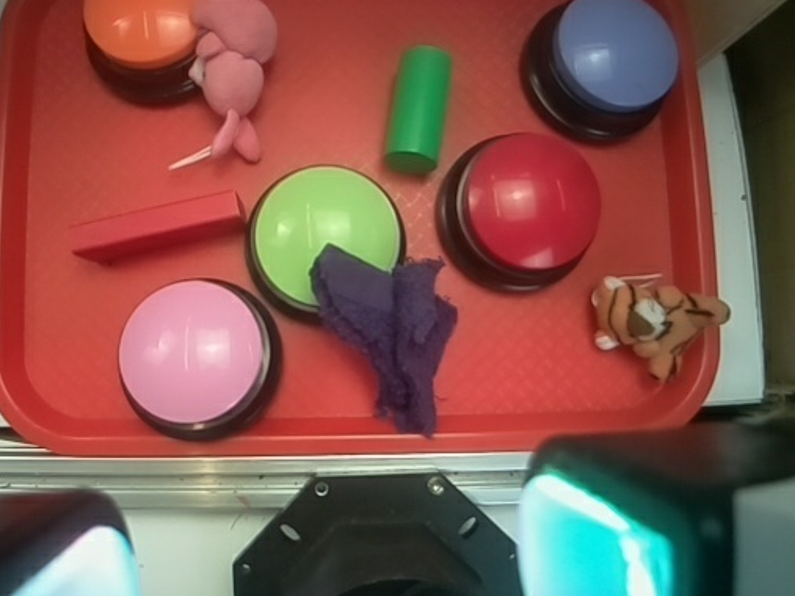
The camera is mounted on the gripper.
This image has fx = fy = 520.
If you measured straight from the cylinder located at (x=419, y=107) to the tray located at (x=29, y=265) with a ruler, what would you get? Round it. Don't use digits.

nine inches

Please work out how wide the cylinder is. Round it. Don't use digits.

one inch

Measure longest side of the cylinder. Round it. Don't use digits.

three inches

